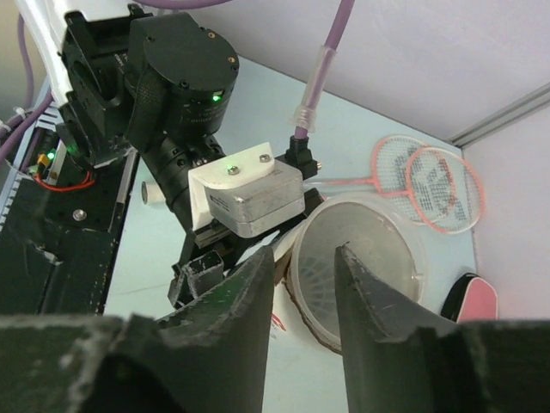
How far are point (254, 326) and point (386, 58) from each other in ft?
2.377

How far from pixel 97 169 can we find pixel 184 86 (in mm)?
339

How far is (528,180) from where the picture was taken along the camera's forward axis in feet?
2.422

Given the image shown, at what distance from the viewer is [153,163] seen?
0.278 metres

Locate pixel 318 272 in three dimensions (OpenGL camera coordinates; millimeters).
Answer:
(19, -28, -158)

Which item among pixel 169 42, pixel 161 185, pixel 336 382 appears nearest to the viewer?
pixel 169 42

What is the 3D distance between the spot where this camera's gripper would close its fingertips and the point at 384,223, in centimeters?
5.0

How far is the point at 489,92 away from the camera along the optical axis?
757 mm

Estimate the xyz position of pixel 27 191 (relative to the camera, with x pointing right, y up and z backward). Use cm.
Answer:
(-29.6, 1.8, -46.7)

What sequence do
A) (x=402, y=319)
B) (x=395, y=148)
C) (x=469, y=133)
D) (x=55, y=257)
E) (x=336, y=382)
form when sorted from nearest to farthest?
(x=402, y=319), (x=55, y=257), (x=336, y=382), (x=395, y=148), (x=469, y=133)

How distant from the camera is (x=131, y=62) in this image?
0.251 m

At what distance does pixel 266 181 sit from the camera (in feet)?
0.620

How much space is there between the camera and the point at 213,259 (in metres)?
0.226

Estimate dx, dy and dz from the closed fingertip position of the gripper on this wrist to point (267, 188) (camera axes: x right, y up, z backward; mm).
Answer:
(-14, 27, -37)

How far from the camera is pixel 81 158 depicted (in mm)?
455

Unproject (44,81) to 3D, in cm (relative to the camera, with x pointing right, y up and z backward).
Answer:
(-30.9, 16.8, -51.9)

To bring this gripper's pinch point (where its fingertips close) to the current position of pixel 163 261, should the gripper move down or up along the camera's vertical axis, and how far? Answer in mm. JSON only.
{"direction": "down", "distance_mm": 57}

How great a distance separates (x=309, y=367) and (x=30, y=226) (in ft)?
1.363

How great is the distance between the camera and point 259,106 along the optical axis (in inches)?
26.02

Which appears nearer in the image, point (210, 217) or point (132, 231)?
point (210, 217)

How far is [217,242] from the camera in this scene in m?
0.243

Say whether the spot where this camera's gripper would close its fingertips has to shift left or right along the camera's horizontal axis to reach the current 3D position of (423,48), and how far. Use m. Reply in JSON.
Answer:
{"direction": "right", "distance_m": 0.267}

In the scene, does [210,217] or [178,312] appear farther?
[210,217]

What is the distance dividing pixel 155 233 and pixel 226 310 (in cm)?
45.9

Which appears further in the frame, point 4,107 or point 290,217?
point 4,107

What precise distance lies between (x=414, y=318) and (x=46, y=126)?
55.3cm

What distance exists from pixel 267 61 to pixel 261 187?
2.032ft
